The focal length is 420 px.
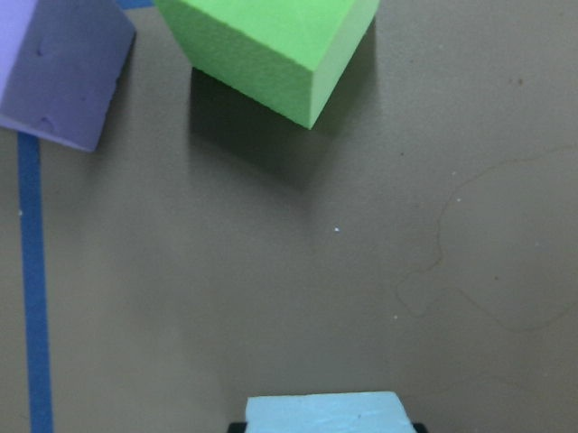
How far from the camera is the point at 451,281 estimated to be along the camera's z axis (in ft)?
0.583

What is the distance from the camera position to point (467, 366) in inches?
6.91

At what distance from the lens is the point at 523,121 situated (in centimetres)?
17.9

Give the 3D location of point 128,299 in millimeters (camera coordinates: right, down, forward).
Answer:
(-72, 38, 186)

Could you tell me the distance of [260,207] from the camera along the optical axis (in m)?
0.184

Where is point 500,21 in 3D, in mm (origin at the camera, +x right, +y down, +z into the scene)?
(92, -85, 181)

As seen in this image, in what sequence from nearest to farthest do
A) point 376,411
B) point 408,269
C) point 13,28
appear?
1. point 13,28
2. point 376,411
3. point 408,269

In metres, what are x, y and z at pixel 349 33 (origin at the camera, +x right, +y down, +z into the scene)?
(0.021, -0.063, 0.145)

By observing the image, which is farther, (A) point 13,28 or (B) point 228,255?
(B) point 228,255

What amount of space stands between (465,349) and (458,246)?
0.044 metres

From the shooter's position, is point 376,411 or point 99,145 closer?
point 376,411

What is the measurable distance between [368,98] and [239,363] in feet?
0.424

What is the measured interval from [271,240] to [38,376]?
0.401 feet

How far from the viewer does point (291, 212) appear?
0.601 ft

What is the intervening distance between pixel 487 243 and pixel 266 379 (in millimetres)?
111

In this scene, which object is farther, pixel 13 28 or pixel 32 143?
pixel 32 143

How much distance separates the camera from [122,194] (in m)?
0.188

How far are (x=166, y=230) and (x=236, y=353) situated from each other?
62 millimetres

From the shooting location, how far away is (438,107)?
18.1 centimetres

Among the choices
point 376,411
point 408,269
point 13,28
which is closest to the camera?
point 13,28

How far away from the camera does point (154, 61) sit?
189 mm

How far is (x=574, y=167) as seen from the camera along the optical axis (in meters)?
0.177

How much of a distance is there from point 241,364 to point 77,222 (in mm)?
98
